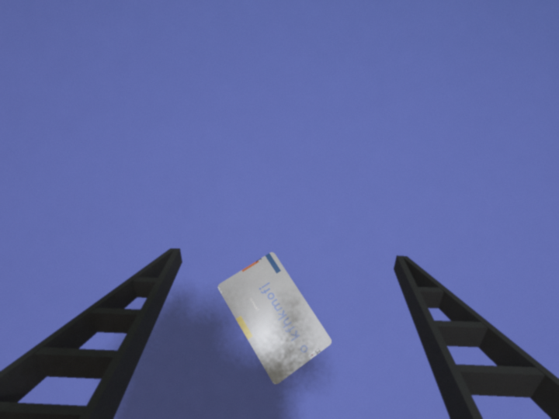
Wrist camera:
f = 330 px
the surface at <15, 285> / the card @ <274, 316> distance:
0.200 m
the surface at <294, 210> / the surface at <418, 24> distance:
0.291 m
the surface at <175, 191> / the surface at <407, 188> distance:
0.214 m
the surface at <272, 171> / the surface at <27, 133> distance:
0.227 m
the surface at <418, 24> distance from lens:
0.402 m
